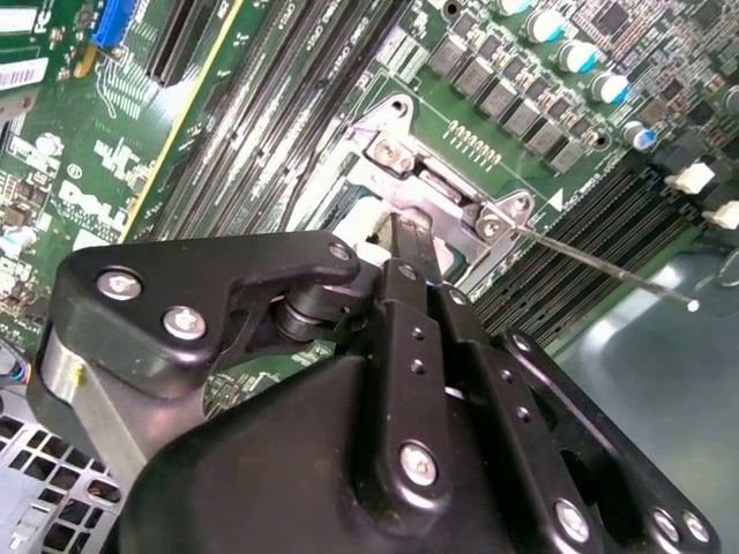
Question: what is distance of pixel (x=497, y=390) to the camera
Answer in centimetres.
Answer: Approximately 9.0 cm.

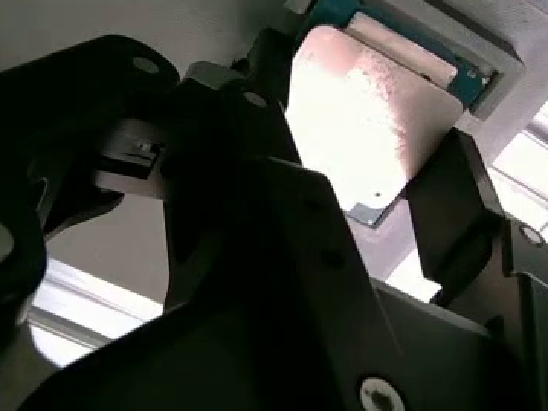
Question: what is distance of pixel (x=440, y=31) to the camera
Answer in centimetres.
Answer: Approximately 13.5 cm.

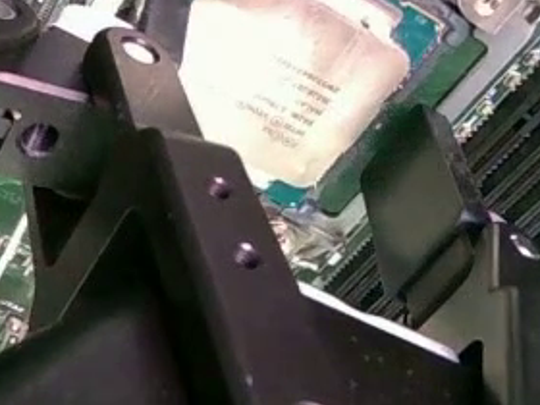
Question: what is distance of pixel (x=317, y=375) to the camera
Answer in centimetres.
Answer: Approximately 7.2 cm.

